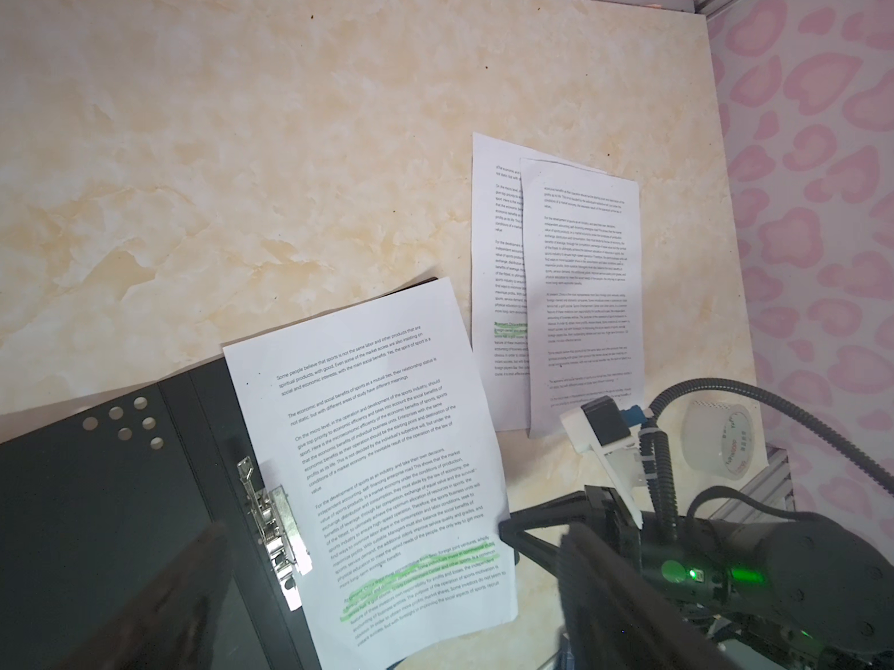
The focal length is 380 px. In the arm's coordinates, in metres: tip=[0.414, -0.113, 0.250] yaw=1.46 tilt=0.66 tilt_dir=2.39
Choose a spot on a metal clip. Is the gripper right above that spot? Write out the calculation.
Metal clip: at (279, 535)
Spot straight below the gripper: (263, 410)
Gap right in the picture ~ 0.012 m
Gap up in the picture ~ -0.093 m
Picture right, in the arm's axes = (cos(yaw), sin(yaw)) = (cos(1.46), sin(1.46)) = (0.111, 0.994)
Picture up, in the arm's axes = (-sin(yaw), cos(yaw)) = (-0.994, 0.111)
Move = gap right * picture right + gap up * picture up = 0.012 * (0.111, 0.994) + (-0.093) * (-0.994, 0.111) = (0.094, 0.002) m
Target = tip + move = (0.414, -0.113) + (0.094, 0.002) = (0.508, -0.111) m
Distance to move = sqrt(0.094**2 + 0.002**2) = 0.094 m
Lined up (within 0.02 m)? 0.094 >= 0.02, so no
